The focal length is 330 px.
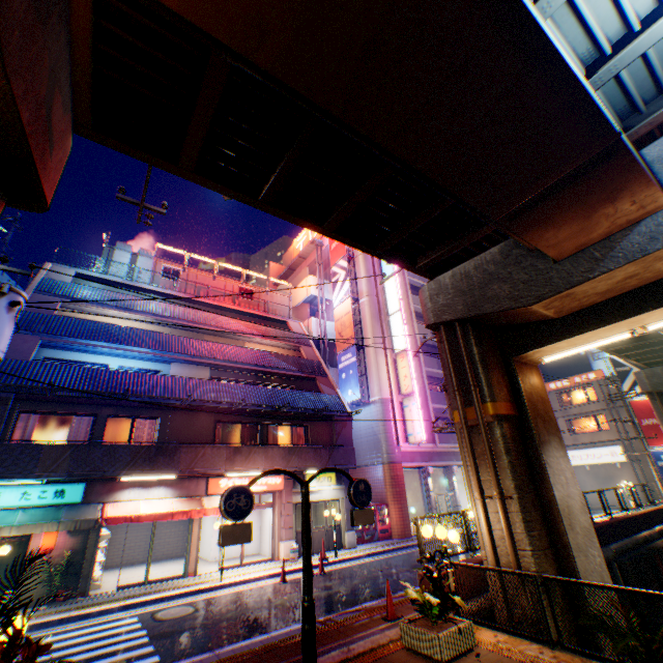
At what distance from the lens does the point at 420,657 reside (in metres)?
6.38

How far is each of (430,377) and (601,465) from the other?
20.2 meters

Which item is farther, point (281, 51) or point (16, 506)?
point (16, 506)

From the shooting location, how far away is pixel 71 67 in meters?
5.04

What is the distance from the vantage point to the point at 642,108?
6211mm

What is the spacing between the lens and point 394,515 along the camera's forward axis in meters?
21.7

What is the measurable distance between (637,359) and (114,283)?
116 ft

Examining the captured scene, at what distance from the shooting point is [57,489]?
1304cm

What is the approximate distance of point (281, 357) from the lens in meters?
23.3

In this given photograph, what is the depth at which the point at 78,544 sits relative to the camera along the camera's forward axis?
43.7 feet

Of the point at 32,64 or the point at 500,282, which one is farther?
the point at 500,282

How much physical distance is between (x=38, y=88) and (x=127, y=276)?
21.6 meters

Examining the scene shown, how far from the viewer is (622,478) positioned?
1247 inches

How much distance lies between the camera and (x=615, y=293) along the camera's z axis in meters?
7.89

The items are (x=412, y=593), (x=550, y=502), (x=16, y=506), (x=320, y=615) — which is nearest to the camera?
(x=412, y=593)

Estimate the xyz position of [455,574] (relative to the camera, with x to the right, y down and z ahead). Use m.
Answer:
(3.16, 6.21, 8.47)

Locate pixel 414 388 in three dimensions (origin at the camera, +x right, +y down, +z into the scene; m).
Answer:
(6.18, 4.26, 24.55)

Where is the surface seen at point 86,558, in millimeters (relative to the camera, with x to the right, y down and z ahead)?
(-9637, 8944, 13039)

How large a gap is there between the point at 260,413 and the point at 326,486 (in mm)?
5748

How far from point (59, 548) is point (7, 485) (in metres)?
3.18

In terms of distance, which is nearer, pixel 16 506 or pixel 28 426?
pixel 16 506

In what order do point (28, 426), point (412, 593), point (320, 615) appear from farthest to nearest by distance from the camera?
point (28, 426) → point (320, 615) → point (412, 593)

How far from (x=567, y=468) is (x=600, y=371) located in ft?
110
